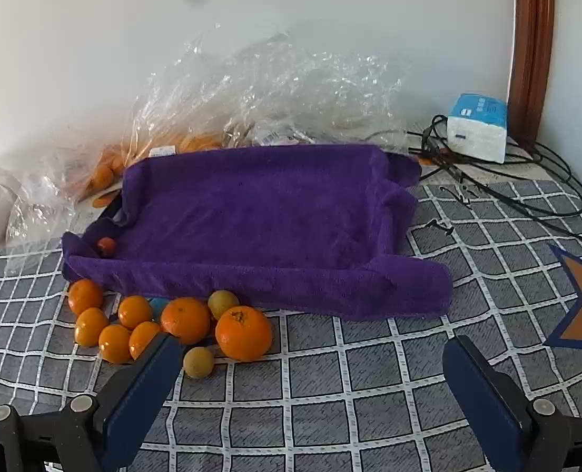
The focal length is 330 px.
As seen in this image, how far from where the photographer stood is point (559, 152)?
41.6 centimetres

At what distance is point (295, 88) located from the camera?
43.4 cm

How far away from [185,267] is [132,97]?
0.403 metres

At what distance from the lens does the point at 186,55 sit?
0.370 m

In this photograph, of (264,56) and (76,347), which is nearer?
(76,347)

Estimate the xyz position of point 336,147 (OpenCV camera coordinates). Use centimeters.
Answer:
(5.4, -10.9, 38.3)

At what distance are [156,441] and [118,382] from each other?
0.160 meters

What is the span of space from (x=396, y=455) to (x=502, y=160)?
1.312 ft

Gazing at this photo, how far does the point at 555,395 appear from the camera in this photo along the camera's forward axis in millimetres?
154

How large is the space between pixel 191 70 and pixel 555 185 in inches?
21.63

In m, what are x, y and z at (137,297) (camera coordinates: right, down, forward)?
(-0.138, 0.053, 0.265)

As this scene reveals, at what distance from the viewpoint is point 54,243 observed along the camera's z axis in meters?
0.367

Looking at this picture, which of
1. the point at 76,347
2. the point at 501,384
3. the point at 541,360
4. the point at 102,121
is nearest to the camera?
the point at 501,384

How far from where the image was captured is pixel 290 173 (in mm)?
401

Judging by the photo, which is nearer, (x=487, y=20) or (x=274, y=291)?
(x=274, y=291)

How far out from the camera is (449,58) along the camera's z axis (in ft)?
1.482

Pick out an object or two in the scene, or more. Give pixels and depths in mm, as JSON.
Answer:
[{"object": "grey checked tablecloth", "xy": [332, 419], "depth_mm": 190}, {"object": "purple towel-lined tray", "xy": [263, 224], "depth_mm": 340}]

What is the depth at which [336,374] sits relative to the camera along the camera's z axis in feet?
0.703
